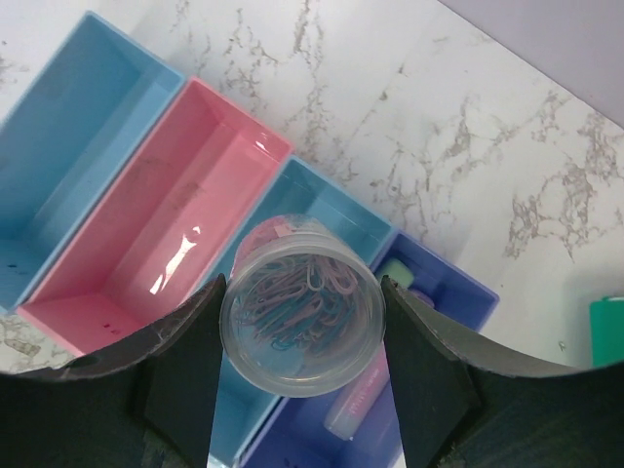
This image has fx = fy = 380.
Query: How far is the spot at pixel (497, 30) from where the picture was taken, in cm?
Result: 30.1 cm
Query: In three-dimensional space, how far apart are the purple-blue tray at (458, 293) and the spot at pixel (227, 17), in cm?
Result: 27.1 cm
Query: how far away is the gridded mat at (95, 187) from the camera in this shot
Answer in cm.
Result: I can't tell, because I don't see any gridded mat.
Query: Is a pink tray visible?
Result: yep
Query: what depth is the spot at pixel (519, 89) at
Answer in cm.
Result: 29.9 cm
